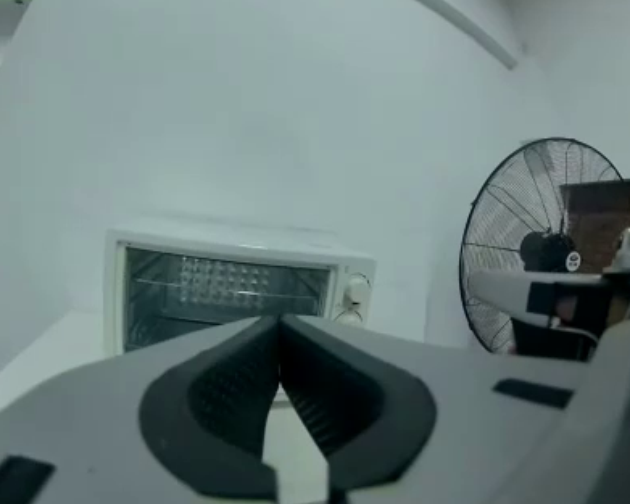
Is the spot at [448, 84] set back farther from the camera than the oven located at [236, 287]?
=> yes
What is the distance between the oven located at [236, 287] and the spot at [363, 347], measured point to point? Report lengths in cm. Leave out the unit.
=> 54.2
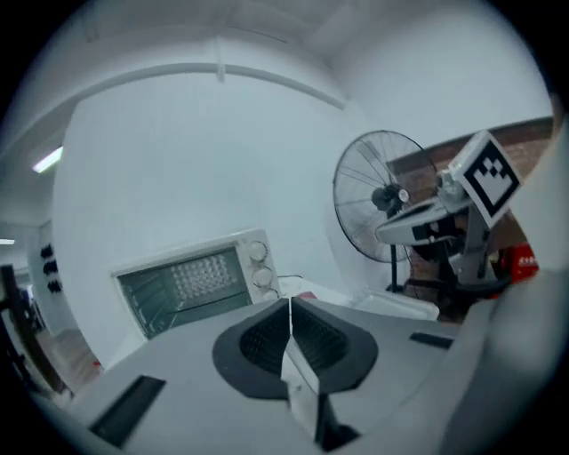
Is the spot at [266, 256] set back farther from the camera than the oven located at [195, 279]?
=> no
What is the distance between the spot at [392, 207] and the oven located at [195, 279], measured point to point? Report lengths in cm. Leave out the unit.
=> 104.6
